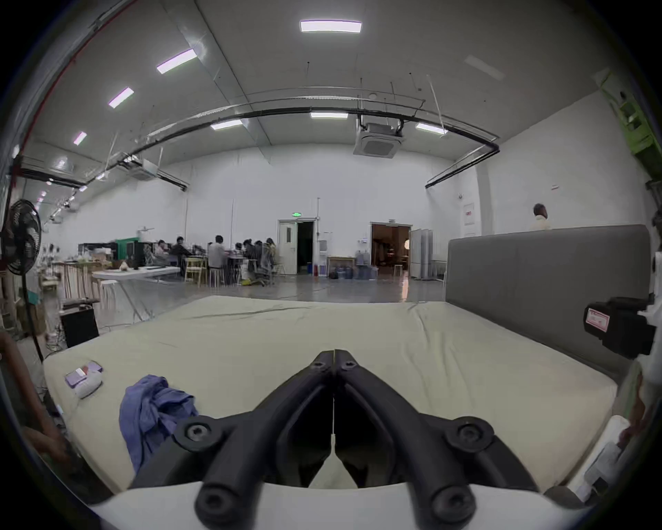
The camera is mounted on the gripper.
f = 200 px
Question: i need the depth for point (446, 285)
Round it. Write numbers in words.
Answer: one hundred forty-two centimetres

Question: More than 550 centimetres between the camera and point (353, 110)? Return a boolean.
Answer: false

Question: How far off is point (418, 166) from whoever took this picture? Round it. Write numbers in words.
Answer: seven hundred fifteen centimetres

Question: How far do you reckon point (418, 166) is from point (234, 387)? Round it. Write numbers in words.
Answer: nine hundred four centimetres

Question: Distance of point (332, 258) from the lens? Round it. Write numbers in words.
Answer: six hundred eighty-seven centimetres

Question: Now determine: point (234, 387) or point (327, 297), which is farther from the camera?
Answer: point (327, 297)

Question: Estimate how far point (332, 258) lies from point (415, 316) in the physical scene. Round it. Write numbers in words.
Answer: five hundred eighty-two centimetres

